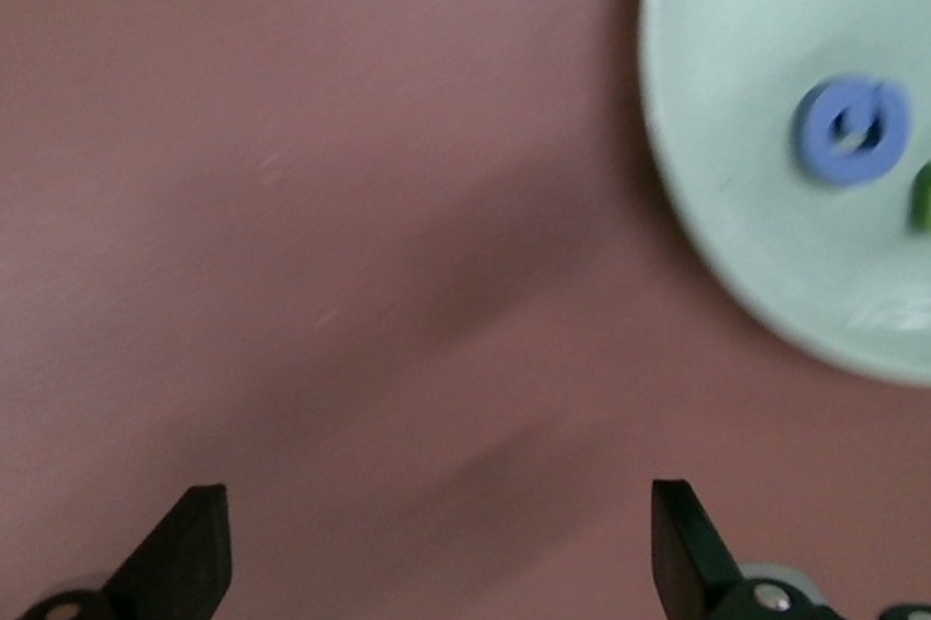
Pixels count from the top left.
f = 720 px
What is the remaining forward travel for the fingers to reach the pale green plate at 763,250 in millimeters? A rough figure will do. Number only.
=> 50
Determine if the pale green plate at 763,250 is positioned left of the end effector. Return a boolean.
=> False
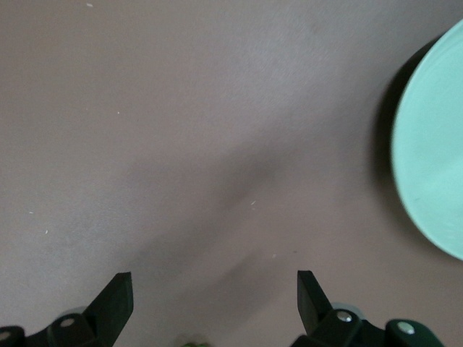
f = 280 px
What is the remaining forward travel for the fingers to reach the mint plate at 435,181 in millimeters? A rough figure will do. Number only.
=> 65
Determine if the mint plate at 435,181 is positioned left of the end effector. Return a boolean.
=> False
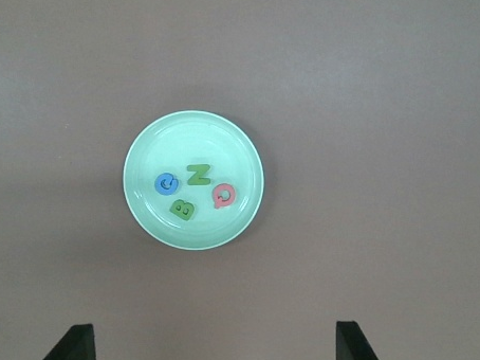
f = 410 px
What is the remaining forward travel for the fingers to reach the mint plate at 192,131 in millimeters? A rough figure will do. Number only.
=> 435
Determine if the mint plate at 192,131 is positioned left of the end effector. Return a boolean.
=> True
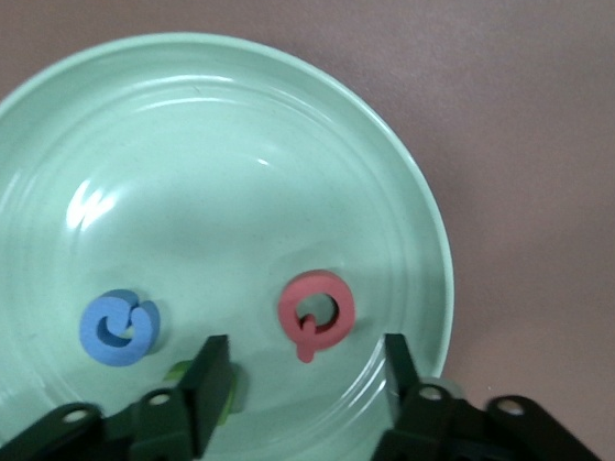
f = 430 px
What is the remaining forward travel for the fingers to reach the plate at 222,153 in millimeters? A rough figure will do. Number only.
=> 21
Determine if the plate at 222,153 is positioned left of the end effector. Return a boolean.
=> True
